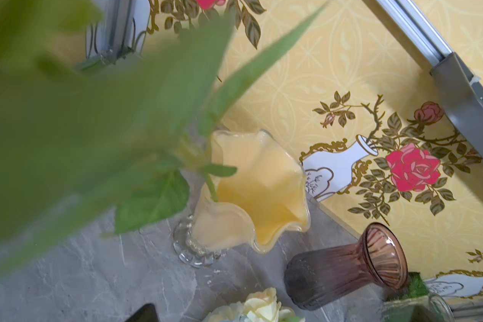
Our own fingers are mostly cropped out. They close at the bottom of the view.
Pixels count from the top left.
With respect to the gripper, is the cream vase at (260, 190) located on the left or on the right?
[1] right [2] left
[2] left
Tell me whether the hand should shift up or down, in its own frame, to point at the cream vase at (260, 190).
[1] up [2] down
[2] down
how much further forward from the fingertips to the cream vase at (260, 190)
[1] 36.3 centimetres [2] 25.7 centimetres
[2] 25.7 centimetres
